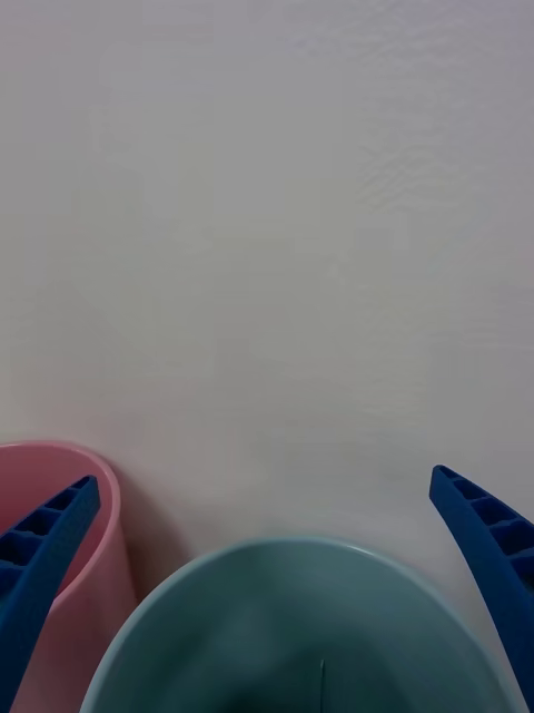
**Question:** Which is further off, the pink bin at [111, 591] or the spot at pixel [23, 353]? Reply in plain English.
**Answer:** Given the pink bin at [111, 591] and the spot at pixel [23, 353], the farther one from the lens is the spot at pixel [23, 353].

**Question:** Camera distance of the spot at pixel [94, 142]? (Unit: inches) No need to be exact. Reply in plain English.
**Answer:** The spot at pixel [94, 142] sits 9 in from the camera.

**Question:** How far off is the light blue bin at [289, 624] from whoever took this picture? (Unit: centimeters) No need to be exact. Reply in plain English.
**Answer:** The light blue bin at [289, 624] sits 25 cm from the camera.

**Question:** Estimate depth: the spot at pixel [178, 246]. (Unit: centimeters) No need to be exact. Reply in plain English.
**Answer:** From the lens, the spot at pixel [178, 246] is about 22 cm away.

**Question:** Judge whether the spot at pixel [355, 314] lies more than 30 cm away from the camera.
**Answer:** No.

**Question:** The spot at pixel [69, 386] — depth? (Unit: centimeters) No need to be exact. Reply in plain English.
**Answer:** Looking through the camera, the spot at pixel [69, 386] is about 29 cm away.

